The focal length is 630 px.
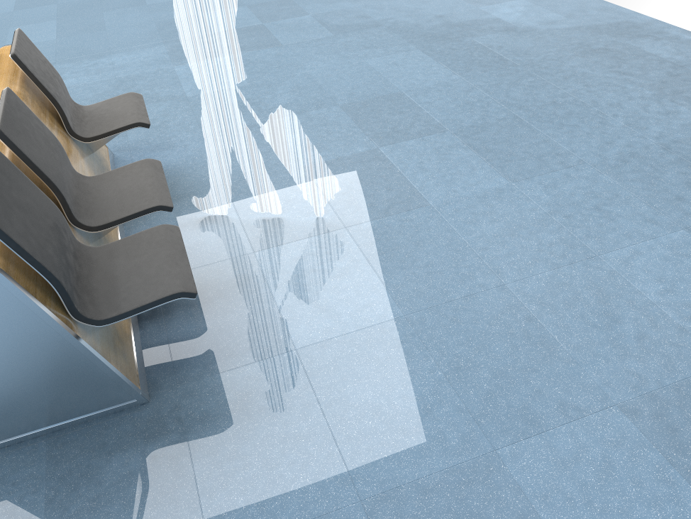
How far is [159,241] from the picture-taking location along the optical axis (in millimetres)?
2570

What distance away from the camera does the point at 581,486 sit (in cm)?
203

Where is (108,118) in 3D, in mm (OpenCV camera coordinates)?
(-1382, -822, 3641)

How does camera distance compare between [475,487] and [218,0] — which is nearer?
[475,487]

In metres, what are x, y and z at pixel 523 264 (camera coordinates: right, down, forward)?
(0.83, 0.02, 2.93)

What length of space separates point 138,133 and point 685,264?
11.3ft

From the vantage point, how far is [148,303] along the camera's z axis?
2.28 meters

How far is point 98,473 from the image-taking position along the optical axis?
7.17 feet

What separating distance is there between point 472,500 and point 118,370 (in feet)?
4.38

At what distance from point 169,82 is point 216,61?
2.40m

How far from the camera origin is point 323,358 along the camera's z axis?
2.55m

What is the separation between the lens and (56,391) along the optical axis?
2.25m

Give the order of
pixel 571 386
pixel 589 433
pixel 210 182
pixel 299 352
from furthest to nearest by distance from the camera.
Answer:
1. pixel 210 182
2. pixel 299 352
3. pixel 571 386
4. pixel 589 433

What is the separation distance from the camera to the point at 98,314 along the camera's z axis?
2267mm

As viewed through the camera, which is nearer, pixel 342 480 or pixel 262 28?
pixel 342 480

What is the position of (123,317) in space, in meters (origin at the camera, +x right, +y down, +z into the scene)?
(-0.81, 0.21, 2.27)

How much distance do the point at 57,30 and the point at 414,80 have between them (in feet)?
13.3

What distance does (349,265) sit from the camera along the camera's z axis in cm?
302

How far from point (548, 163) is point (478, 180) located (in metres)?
0.45

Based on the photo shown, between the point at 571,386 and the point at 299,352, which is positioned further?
the point at 299,352

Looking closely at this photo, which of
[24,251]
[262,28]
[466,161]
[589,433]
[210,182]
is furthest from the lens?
[262,28]

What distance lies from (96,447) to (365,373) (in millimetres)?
1030

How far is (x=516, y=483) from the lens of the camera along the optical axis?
2050mm
